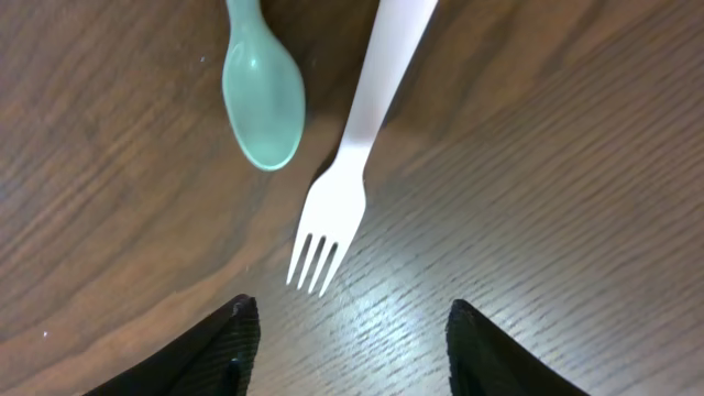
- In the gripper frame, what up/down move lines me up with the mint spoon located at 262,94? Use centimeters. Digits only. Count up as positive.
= 4.9
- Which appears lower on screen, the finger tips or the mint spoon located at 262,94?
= the finger tips
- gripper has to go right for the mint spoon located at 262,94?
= no
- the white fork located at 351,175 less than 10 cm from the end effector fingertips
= yes
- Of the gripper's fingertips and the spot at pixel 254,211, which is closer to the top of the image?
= the spot at pixel 254,211
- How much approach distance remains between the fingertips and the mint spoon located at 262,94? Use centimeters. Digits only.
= 7.3
